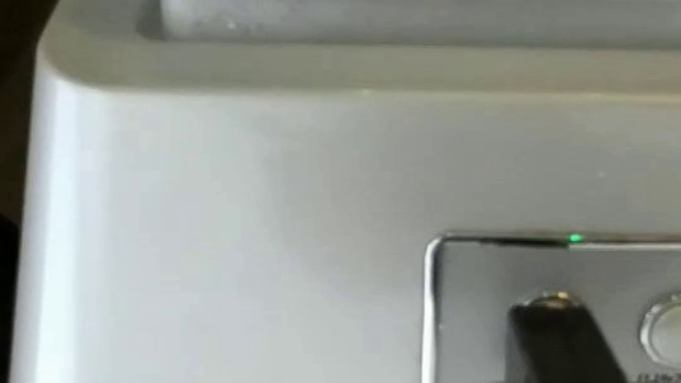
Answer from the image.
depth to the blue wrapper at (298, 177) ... No blue wrapper visible
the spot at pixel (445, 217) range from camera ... 17.2 cm
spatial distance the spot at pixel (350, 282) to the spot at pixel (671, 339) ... 6.4 cm
